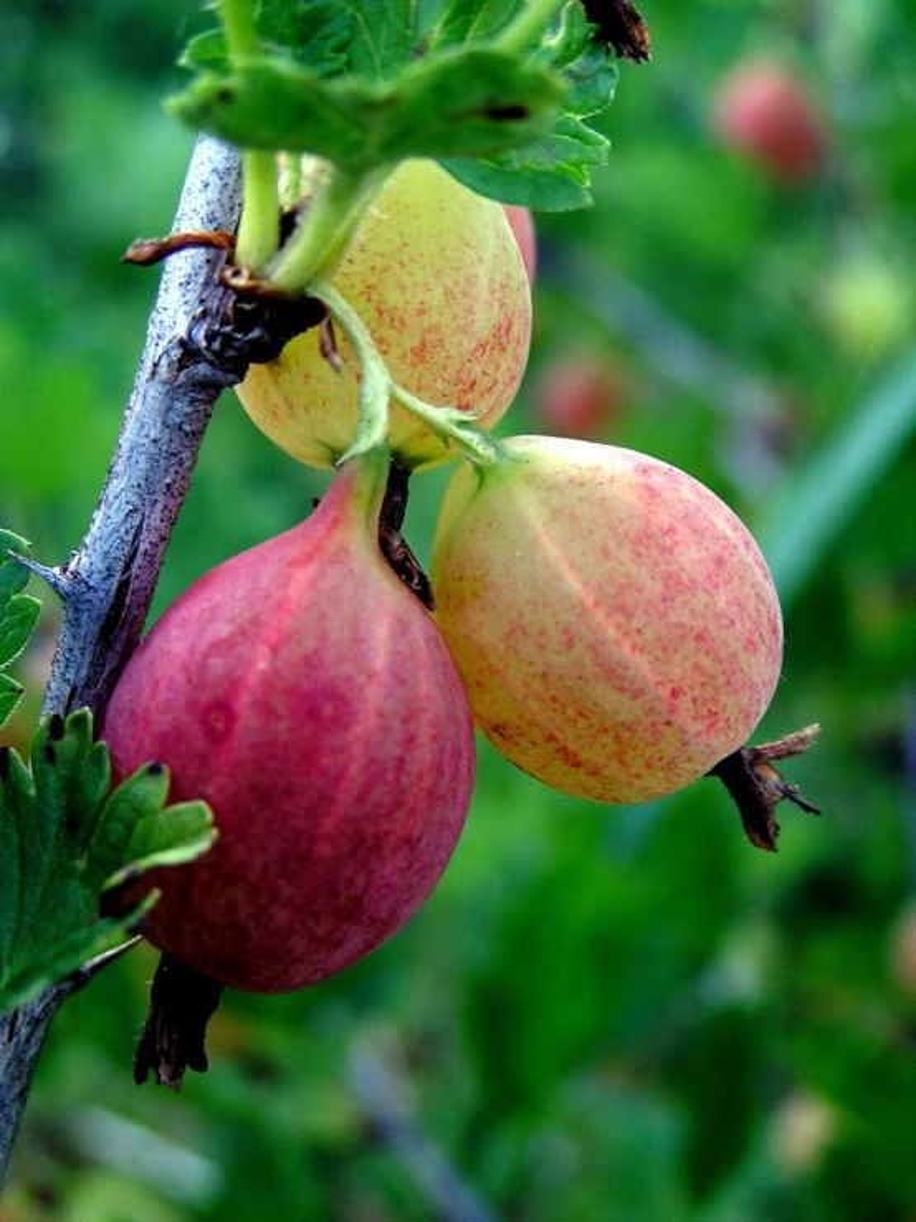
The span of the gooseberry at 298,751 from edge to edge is 1.7 cm.
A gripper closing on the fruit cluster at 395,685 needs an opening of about 2.6 cm.
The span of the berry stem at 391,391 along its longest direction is 1.2 cm.
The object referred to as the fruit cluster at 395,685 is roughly 4.2 cm long.
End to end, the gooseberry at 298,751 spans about 2.5 cm.
